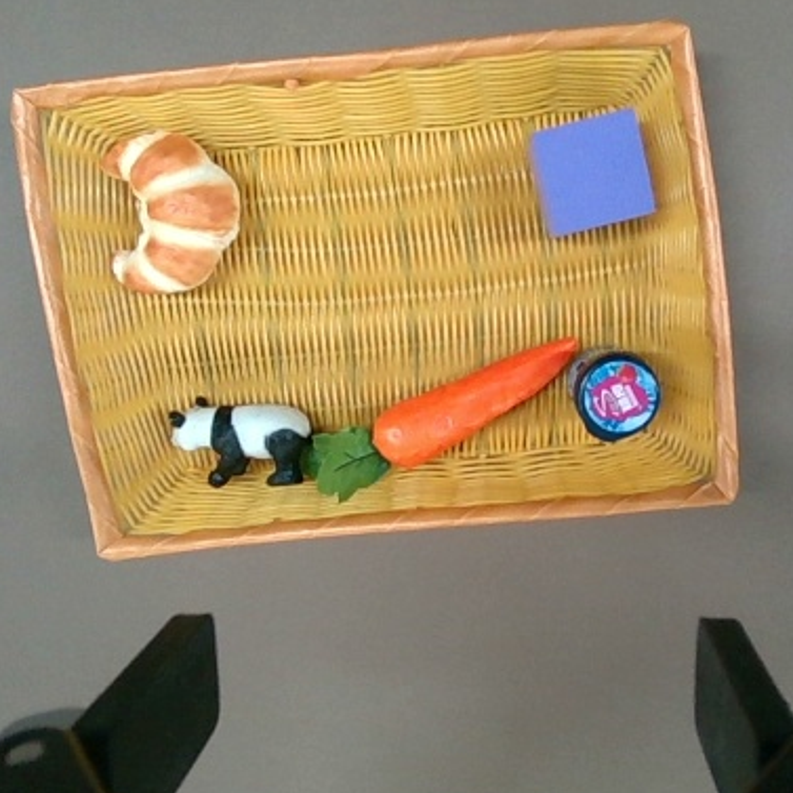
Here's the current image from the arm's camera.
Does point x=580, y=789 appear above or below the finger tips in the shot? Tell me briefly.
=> In the shot, point x=580, y=789 is below the finger tips.
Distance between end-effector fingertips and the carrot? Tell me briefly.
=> About 34.9 cm.
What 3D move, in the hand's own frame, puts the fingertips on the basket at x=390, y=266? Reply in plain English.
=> Estimate: 6.7 cm to the left, 9.0 cm up and 37.9 cm forward.
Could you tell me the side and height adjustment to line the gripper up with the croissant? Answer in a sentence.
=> Translate 18.1 cm to the left and 13.2 cm up.
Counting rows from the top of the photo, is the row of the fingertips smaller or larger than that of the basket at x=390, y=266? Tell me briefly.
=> The row number is larger for the fingertips.
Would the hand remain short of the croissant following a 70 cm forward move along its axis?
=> No
